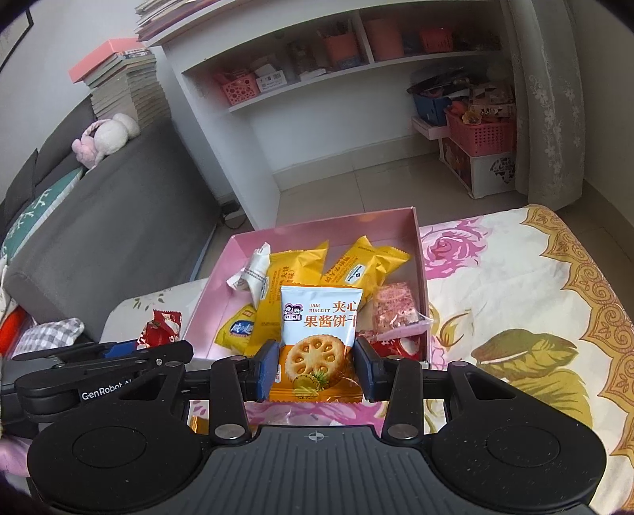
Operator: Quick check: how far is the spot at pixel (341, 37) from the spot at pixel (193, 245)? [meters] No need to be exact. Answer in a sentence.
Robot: The segment joining the spot at pixel (341, 37) and the spot at pixel (193, 245) has a length of 0.86 m.
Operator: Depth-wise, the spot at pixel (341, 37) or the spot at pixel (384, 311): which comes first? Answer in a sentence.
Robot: Of the spot at pixel (341, 37) and the spot at pixel (384, 311), the one in front from the camera's view is the spot at pixel (384, 311).
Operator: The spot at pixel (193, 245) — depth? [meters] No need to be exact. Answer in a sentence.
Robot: The spot at pixel (193, 245) sits 0.95 m from the camera.
